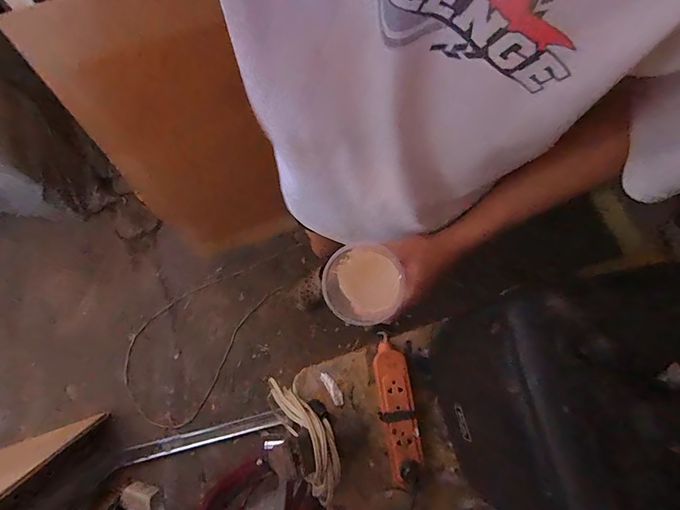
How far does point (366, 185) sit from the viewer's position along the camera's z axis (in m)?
0.440

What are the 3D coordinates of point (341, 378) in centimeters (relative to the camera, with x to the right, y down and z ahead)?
(0.1, 20.9, 64.4)

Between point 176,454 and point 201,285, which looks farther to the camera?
point 201,285

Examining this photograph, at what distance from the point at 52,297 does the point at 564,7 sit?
5.723 feet

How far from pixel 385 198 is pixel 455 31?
0.704ft

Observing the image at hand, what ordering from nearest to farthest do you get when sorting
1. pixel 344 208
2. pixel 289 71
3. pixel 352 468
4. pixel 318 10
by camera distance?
pixel 318 10 → pixel 289 71 → pixel 344 208 → pixel 352 468

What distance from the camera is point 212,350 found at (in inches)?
50.33

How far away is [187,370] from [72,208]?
692 millimetres

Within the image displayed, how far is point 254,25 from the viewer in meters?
0.290

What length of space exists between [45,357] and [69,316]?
153 millimetres

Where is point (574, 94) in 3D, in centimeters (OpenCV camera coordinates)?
(14.2, -9.8, 24.4)

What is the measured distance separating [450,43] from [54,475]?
126.2cm

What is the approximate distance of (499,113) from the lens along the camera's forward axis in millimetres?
288

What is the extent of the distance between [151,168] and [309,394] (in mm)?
780

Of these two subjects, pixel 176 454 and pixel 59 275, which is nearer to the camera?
pixel 176 454

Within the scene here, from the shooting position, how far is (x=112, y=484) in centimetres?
107.3

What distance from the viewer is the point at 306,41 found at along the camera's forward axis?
0.304 m

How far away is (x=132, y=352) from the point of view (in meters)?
1.286

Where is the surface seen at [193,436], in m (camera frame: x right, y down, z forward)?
(-0.476, 0.588, 1.207)

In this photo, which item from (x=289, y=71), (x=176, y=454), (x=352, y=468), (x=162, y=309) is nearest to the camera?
(x=289, y=71)

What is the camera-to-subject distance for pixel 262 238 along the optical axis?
1.392 metres

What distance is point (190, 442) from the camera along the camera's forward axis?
1199mm

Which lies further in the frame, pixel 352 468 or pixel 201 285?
pixel 201 285
